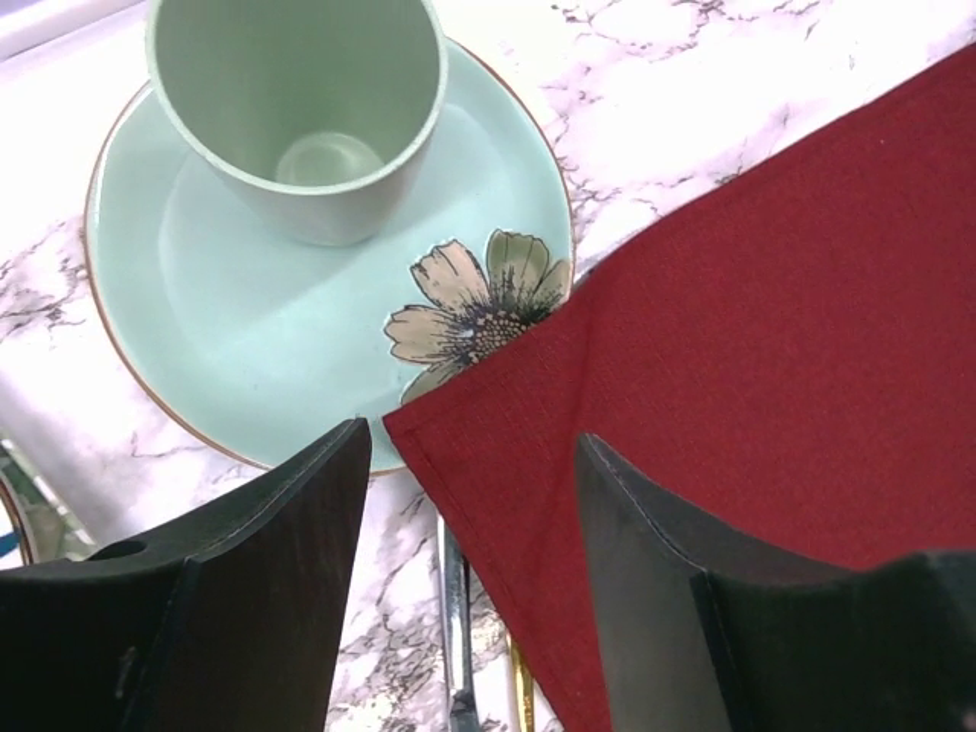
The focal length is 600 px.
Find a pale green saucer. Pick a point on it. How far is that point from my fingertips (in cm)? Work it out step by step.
Where the fingertips would meet: at (466, 448), depth ≈ 14.9 cm
Pale green saucer: at (266, 339), depth ≈ 25.2 cm
Forward = object depth − fingertip depth = 25.2 − 14.9 = 10.3 cm
Right of the fingertips ≈ -8.9 cm
Down from the fingertips ≈ -3.3 cm
Straight-line distance = √(forward² + right² + down²) = √(10.3² + (-8.9)² + (-3.3)²) = 14.0 cm
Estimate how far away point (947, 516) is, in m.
0.318
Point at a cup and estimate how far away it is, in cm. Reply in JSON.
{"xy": [310, 99], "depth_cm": 23.5}
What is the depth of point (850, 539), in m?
0.309
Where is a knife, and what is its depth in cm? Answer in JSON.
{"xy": [455, 572], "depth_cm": 26.9}
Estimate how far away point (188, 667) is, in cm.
6.6
